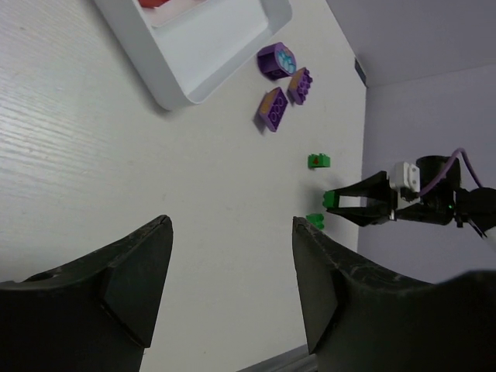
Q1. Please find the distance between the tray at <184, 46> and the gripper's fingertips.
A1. Straight-line range from the fingertips to the tray: 25.4 cm.

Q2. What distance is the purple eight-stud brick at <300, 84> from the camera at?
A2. Along the camera's viewing axis, the purple eight-stud brick at <300, 84> is 50.7 cm out.

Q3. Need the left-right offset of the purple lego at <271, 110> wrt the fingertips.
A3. The side offset from the fingertips to the purple lego at <271, 110> works out to 4.5 cm to the right.

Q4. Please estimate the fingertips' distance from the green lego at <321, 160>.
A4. Measured at the fingertips, my distance to the green lego at <321, 160> is 44.1 cm.

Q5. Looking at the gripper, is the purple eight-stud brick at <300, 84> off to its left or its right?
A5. The lateral correction needed for the purple eight-stud brick at <300, 84> is to the right.

